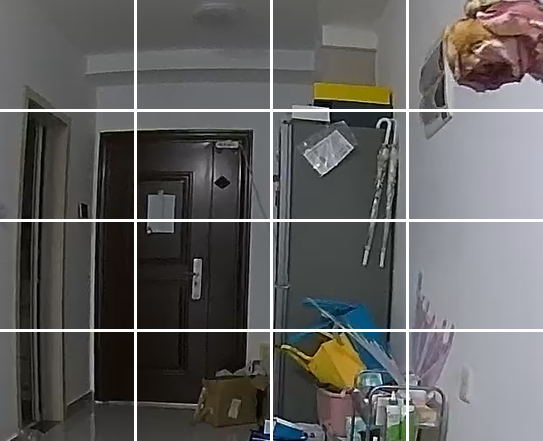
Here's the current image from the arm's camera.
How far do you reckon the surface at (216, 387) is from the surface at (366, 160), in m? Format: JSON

{"answer_m": 1.95}

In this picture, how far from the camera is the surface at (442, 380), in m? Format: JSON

{"answer_m": 1.93}

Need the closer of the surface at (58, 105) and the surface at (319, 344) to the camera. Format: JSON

{"answer": "surface at (319, 344)"}

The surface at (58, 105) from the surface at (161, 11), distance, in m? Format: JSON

{"answer_m": 0.92}

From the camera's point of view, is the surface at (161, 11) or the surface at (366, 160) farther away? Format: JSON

{"answer": "surface at (161, 11)"}

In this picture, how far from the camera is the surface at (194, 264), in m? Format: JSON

{"answer_m": 4.71}

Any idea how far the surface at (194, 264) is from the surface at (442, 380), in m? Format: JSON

{"answer_m": 3.00}

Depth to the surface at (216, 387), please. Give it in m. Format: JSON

{"answer_m": 4.05}

